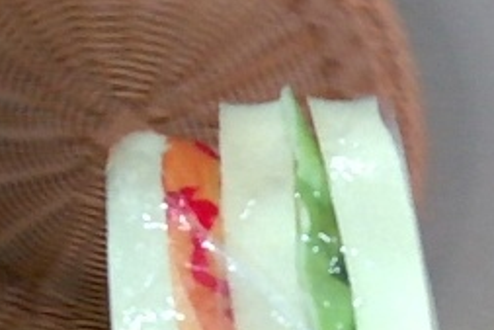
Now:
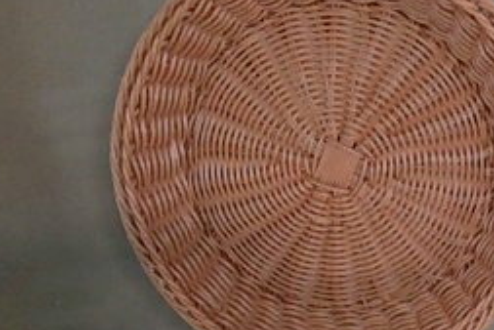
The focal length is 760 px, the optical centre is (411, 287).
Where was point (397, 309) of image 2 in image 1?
out of view
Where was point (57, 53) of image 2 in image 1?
out of view
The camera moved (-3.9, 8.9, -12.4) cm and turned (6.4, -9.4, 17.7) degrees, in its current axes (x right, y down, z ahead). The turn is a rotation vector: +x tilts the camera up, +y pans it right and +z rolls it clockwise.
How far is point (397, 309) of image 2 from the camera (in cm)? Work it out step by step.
Same point in image 1: out of view, so can't triangulate
Estimated depth ≈ 55.3 cm
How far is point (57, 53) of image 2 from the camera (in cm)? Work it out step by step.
Same point in image 1: out of view, so can't triangulate
Estimated depth ≈ 53.2 cm
